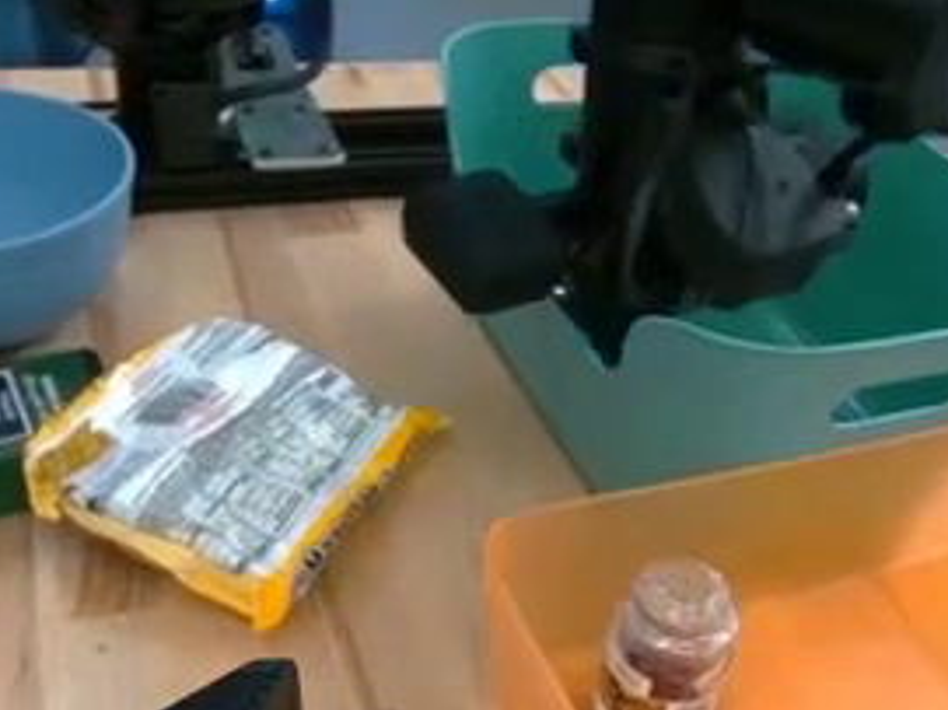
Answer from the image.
Width-wise, the packet at pixel column 218, row 456 comes in at 10.8 centimeters.
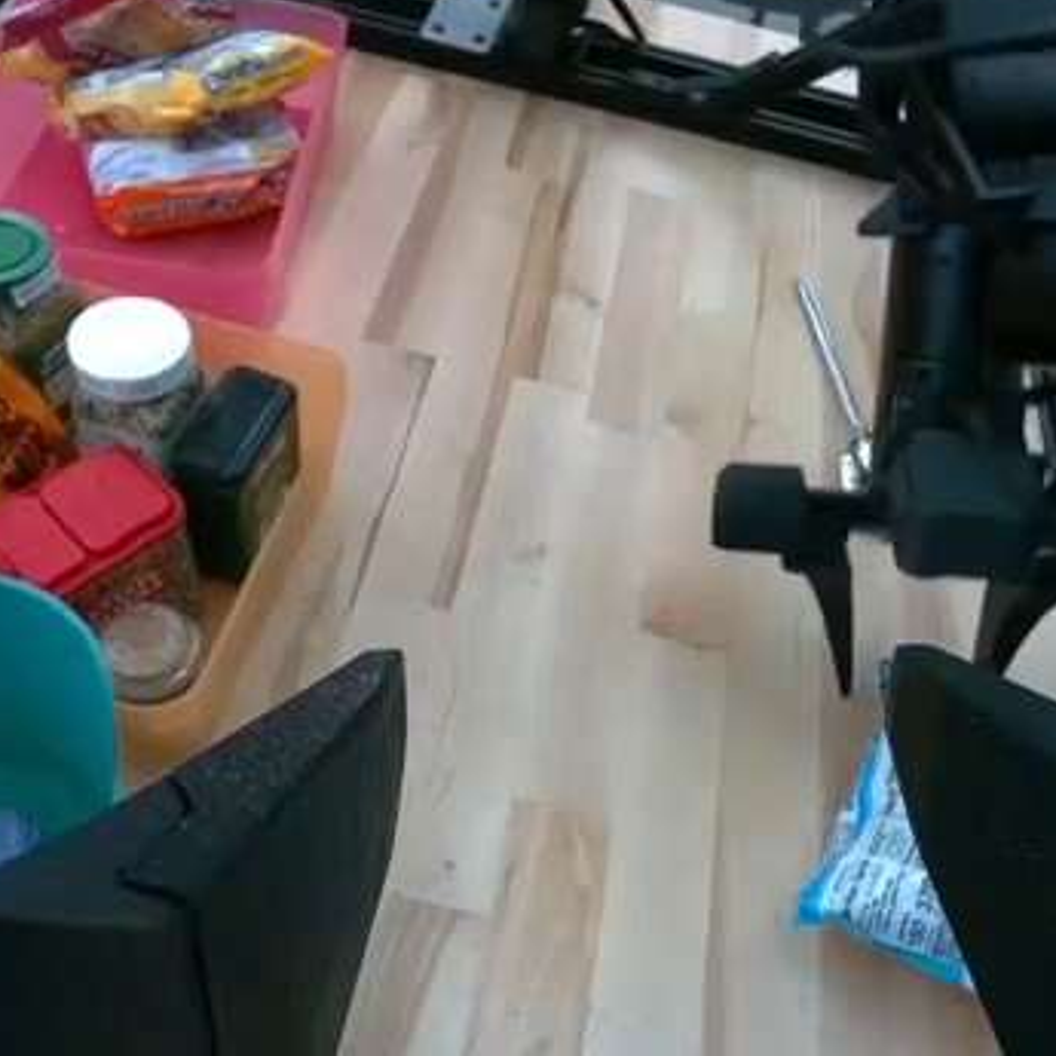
Width-wise, the white-lidded jar at pixel column 130, row 341 comes in at 4.4 centimeters.
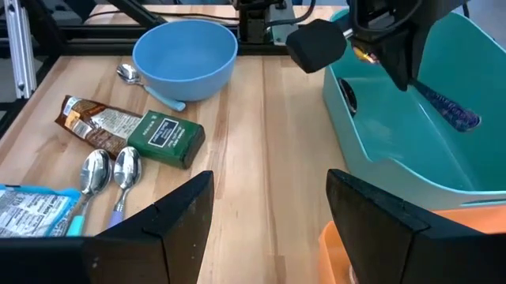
Width-wise, the dark green box comes in at 8.7 centimeters.
